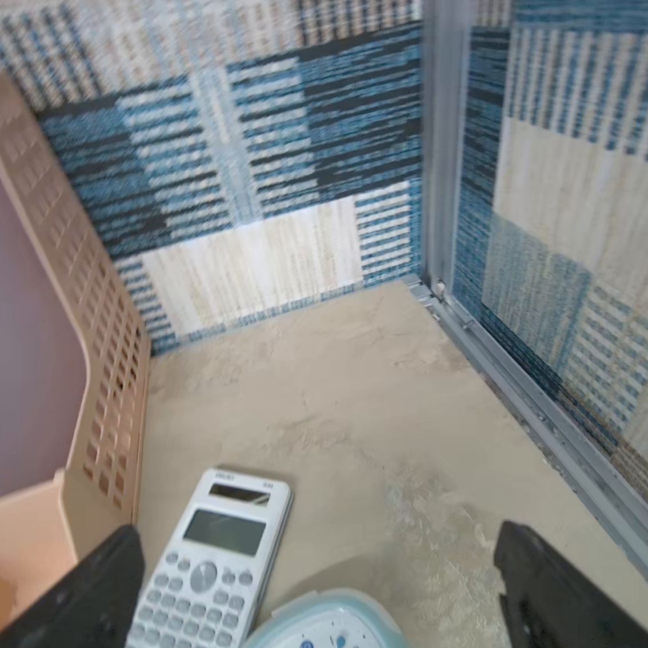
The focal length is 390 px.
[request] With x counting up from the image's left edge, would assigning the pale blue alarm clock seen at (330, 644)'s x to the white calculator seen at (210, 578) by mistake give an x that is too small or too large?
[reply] Too large.
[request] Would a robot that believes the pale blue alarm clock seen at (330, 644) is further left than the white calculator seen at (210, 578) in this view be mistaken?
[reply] Yes.
